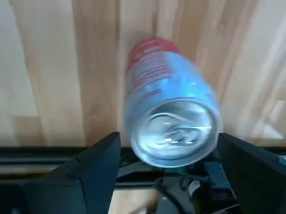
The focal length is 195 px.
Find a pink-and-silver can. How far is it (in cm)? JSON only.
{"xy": [170, 104], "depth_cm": 11.2}
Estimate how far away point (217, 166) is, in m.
0.257
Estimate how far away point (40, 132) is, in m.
0.250
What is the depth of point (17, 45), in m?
0.192
